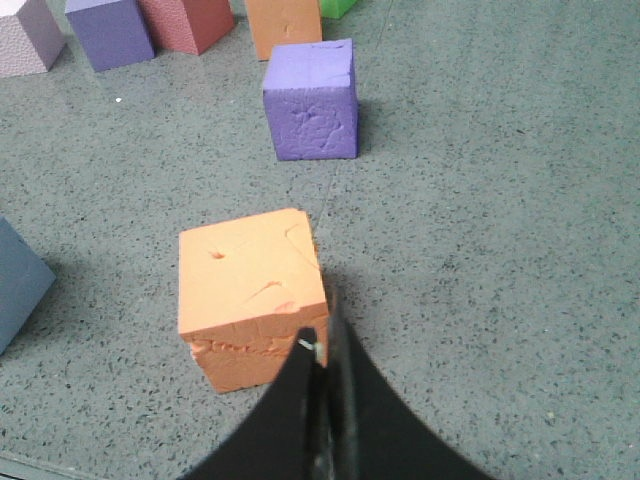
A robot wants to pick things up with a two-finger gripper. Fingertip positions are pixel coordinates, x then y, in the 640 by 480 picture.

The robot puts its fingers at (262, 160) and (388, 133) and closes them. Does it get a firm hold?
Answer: No

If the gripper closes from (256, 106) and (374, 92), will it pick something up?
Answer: Yes

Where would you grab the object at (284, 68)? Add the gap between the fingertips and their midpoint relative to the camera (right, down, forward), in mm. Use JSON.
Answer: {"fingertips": [[259, 106], [369, 99]], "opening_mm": 80, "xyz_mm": [-2, -90, 355]}

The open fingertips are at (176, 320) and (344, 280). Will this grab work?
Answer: Yes

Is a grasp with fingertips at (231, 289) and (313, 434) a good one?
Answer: No

